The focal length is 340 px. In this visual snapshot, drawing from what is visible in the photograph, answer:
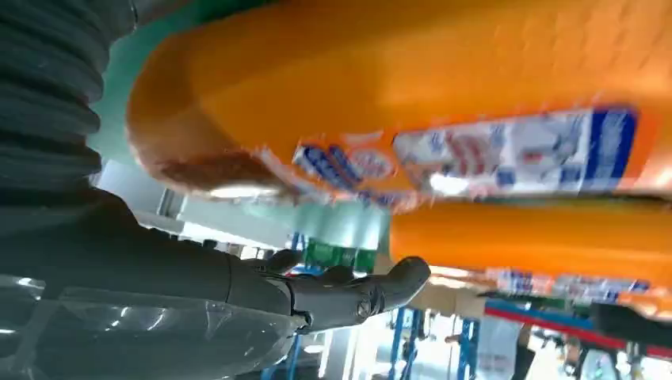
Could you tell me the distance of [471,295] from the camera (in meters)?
0.765

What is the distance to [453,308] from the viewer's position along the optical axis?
0.734 metres
